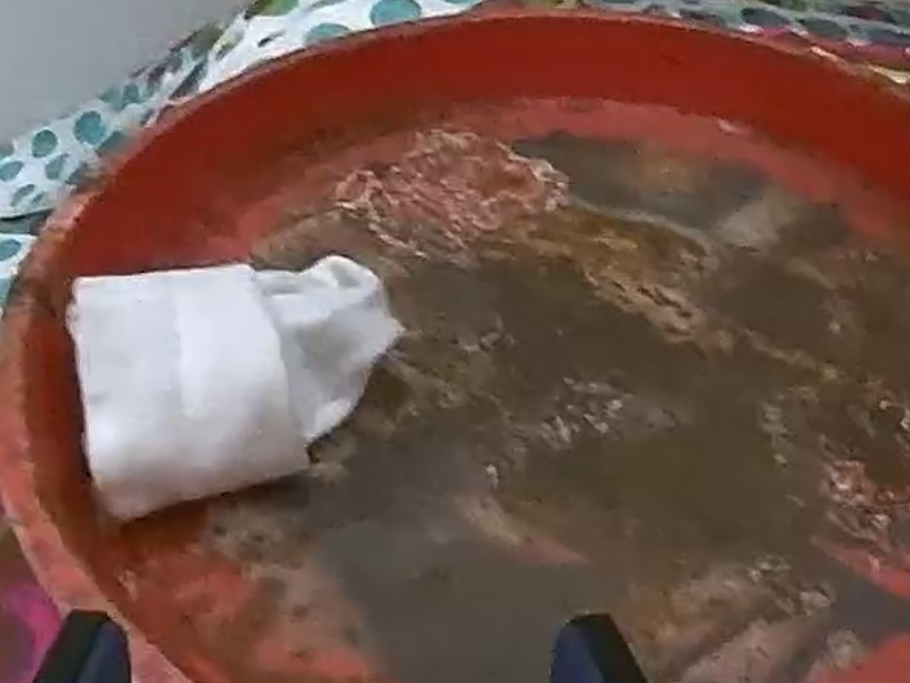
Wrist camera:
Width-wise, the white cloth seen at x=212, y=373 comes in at 8 centimeters.
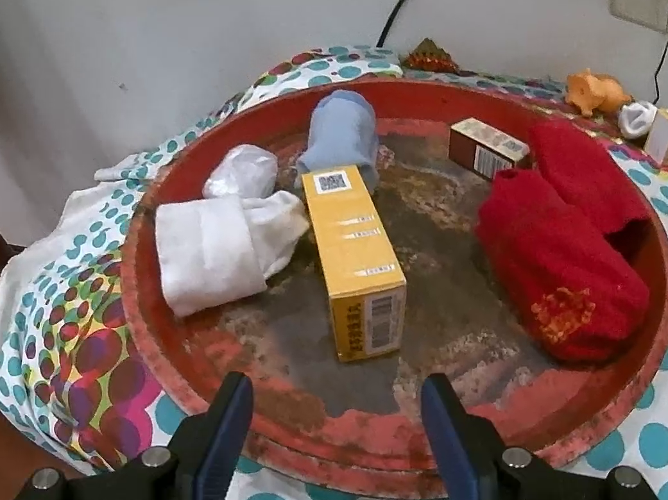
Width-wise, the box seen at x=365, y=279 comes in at 3 centimeters.
